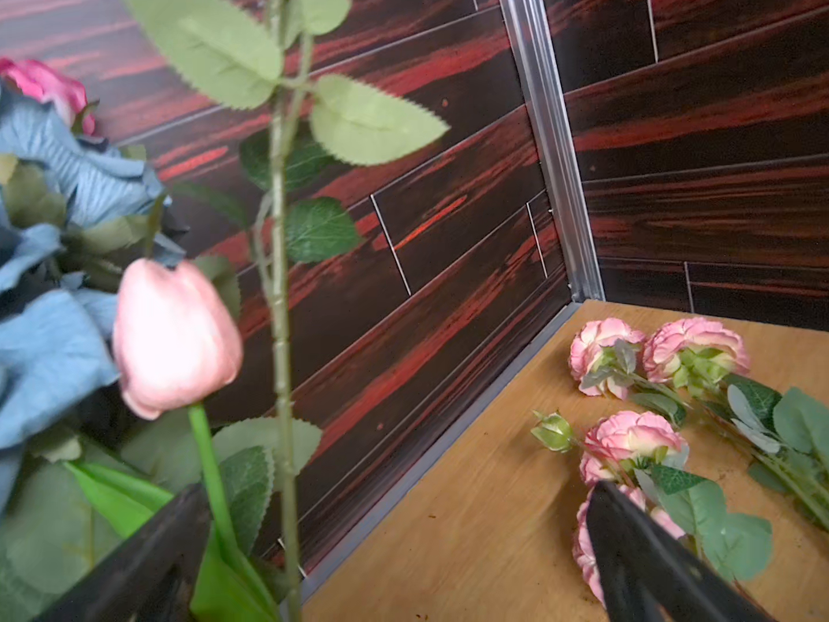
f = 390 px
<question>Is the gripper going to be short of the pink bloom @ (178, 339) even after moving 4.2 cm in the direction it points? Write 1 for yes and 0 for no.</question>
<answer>0</answer>
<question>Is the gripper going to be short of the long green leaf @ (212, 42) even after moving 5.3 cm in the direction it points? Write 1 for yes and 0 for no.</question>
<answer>1</answer>
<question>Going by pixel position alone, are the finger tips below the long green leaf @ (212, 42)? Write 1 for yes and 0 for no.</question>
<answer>1.</answer>
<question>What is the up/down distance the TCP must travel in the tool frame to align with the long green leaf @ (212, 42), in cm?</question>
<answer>Up by 9.5 cm.</answer>
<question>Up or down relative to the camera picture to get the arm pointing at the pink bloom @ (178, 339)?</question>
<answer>Up.</answer>
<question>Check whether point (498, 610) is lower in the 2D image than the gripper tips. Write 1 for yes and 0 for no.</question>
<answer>1.</answer>
